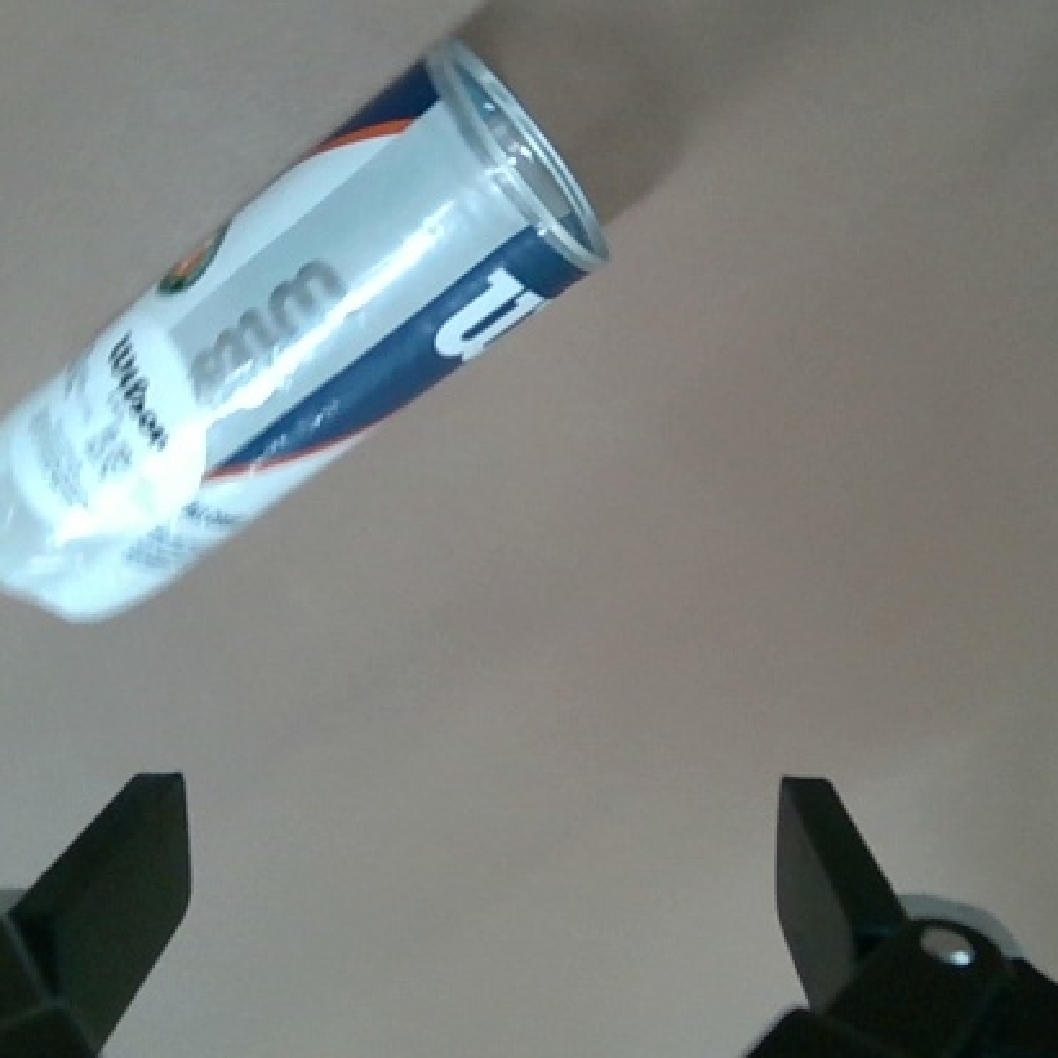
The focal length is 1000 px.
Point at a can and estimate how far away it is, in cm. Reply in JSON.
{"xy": [429, 228], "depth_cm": 25.1}
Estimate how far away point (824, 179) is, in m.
0.313
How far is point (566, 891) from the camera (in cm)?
46.4
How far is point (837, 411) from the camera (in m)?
0.349
